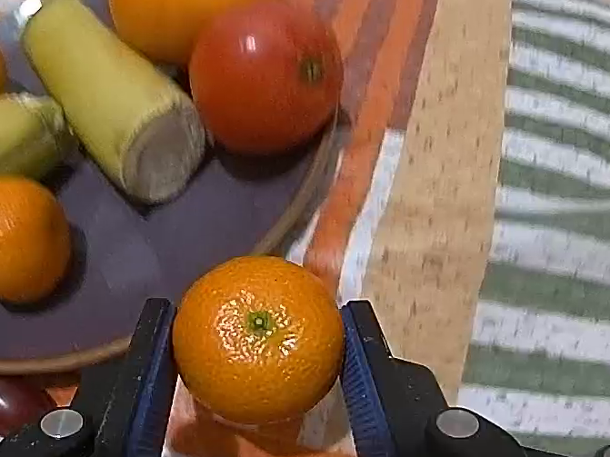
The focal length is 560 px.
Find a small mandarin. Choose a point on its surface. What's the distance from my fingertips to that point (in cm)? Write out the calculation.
Where the fingertips would meet: at (257, 336), depth ≈ 12.9 cm
Small mandarin: at (259, 339), depth ≈ 10.1 cm
Forward = object depth - fingertip depth = 10.1 - 12.9 = -2.8 cm
Right of the fingertips ≈ 0.0 cm
Down from the fingertips ≈ -0.7 cm
Total distance = √(forward² + right² + down²) = √((-2.8)² + 0.0² + (-0.7)²) = 2.9 cm
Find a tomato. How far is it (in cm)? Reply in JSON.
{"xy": [266, 75], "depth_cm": 15.4}
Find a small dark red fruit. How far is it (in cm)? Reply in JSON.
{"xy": [5, 402], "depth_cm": 13.5}
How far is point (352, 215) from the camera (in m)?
0.167
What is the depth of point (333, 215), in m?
0.168
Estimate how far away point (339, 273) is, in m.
0.156
